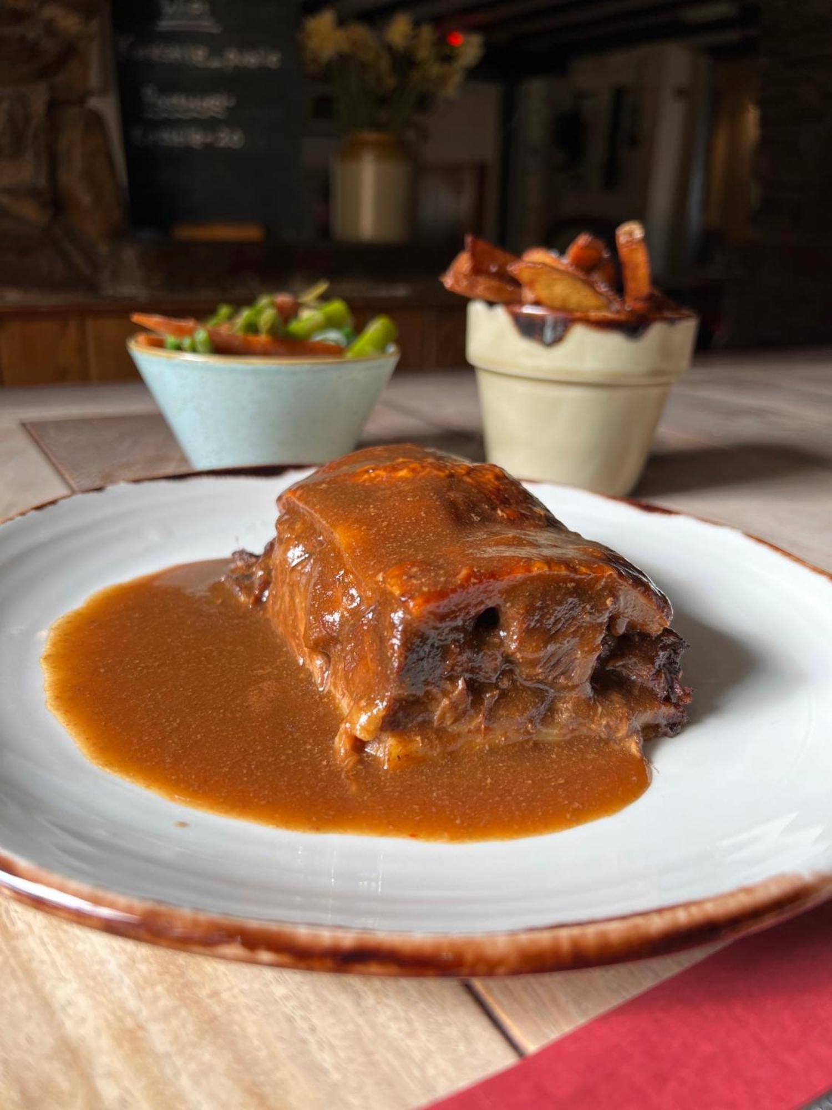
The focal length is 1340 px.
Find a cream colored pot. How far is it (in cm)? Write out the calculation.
Location: (574, 396)
Opposite edges: (479, 394), (665, 398)
Span in pixels = √((665 − 479)² + (398 − 394)²) = 186 px
Actual span ≈ 8.5 cm
Distance from the camera = focal length × actual span ÷ span in pixels = 1340 × 8.5 ÷ 186 = 61.2 cm
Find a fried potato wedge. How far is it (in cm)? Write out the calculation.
Location: (562, 287)
Opposite edges: (509, 267), (617, 306)
Span in pixels = √((617 − 509)² + (306 − 267)²) = 115 px
Actual span ≈ 5.0 cm
Distance from the camera = focal length × actual span ÷ span in pixels = 1340 × 5.0 ÷ 115 = 58.3 cm
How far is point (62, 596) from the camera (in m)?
0.48
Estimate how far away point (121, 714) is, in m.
0.42
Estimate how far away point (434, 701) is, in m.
0.41
